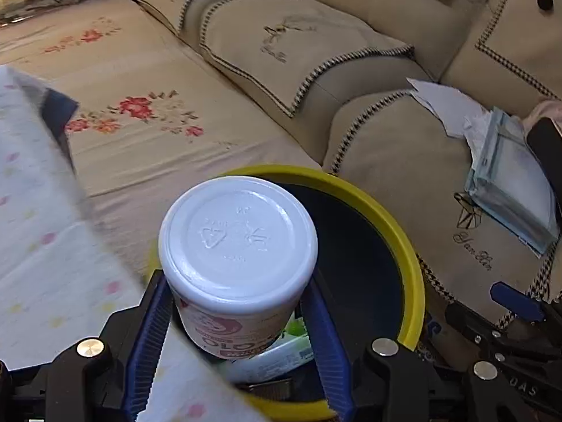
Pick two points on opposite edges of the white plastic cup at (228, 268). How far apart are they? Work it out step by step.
Real span ≈ 4.3 cm
Edges: (172, 289), (317, 236)
Span in the image = √((317 − 172)² + (289 − 236)²) = 154 px
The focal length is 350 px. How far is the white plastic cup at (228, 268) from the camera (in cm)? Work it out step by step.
Depth = focal length × real span / span in the image = 350 × 4.3 / 154 = 9.8 cm
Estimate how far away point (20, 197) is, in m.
0.229
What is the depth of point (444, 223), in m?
0.653
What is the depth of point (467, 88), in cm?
95.4
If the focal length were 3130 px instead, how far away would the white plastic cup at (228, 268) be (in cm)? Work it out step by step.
Depth = focal length × real span / span in the image = 3130 × 4.3 / 154 = 87.4 cm
